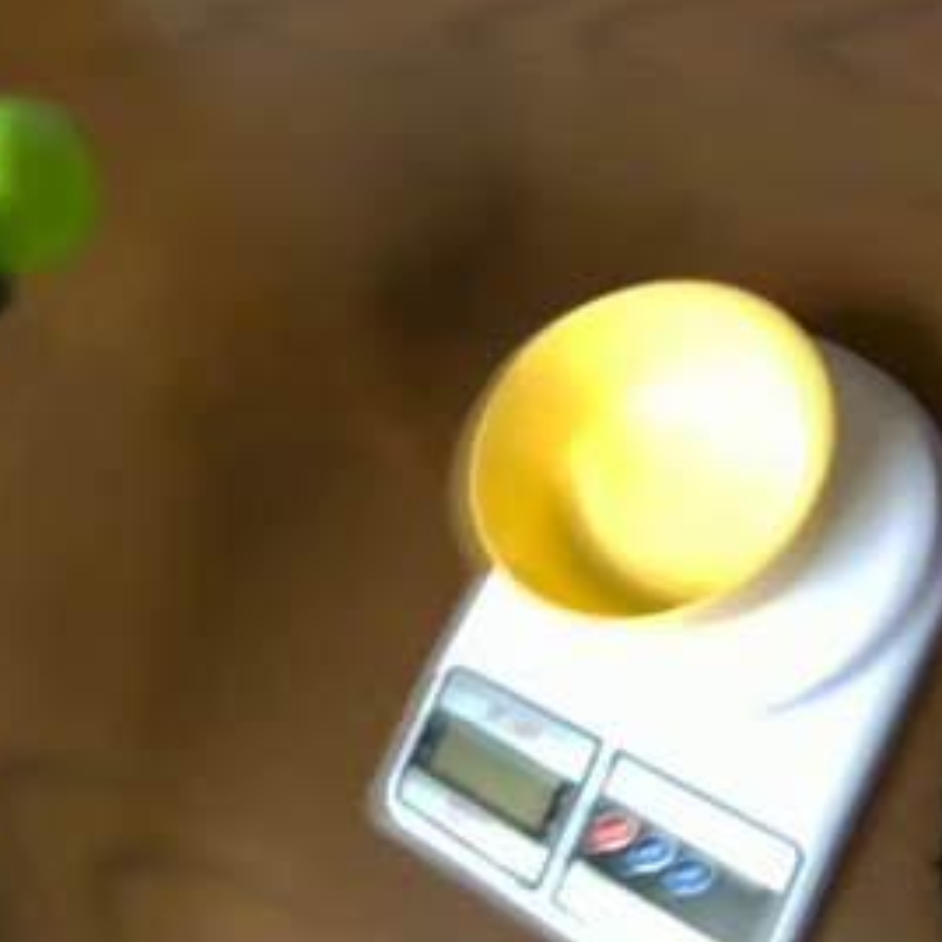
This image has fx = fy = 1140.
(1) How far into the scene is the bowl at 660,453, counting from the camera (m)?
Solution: 0.40 m.
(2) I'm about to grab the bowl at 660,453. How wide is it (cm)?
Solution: 12 cm.
